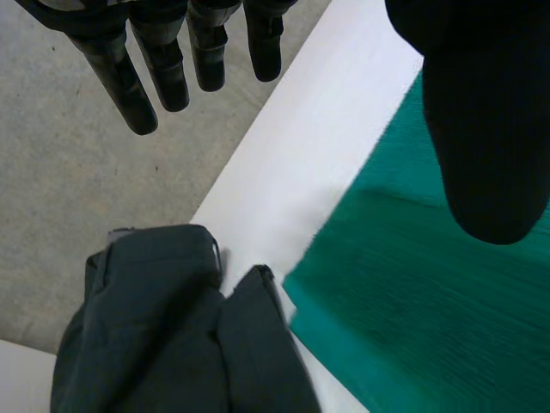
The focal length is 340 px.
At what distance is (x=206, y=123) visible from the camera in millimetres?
612

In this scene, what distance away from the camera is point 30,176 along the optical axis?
1.693 ft

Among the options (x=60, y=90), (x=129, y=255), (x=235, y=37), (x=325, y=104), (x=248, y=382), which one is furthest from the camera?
(x=235, y=37)

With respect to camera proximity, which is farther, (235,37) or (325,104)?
(235,37)

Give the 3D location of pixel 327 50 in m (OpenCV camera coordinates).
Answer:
(0.080, -0.243, 0.514)

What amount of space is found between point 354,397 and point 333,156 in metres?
0.216

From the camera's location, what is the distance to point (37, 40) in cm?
49.0

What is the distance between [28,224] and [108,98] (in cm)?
23.5

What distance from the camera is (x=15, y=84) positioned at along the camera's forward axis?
488mm

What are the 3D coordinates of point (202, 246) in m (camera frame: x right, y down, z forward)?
(-0.076, 0.038, 0.350)

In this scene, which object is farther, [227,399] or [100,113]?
[100,113]

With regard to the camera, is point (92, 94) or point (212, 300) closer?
point (212, 300)

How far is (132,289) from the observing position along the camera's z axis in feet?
0.970

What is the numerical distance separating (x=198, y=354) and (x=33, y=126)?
46.1 centimetres

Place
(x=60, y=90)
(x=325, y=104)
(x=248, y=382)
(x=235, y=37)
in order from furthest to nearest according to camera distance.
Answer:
1. (x=235, y=37)
2. (x=60, y=90)
3. (x=325, y=104)
4. (x=248, y=382)

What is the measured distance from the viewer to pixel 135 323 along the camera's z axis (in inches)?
10.91

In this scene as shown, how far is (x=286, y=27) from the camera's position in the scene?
641 millimetres

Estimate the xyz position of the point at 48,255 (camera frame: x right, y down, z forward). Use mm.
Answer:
(-371, 75, 546)

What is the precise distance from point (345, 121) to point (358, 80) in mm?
62

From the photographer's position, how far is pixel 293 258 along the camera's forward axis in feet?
0.962

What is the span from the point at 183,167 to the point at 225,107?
0.439 ft

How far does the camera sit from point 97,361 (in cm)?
25.7

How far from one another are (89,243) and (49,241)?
5.8 centimetres
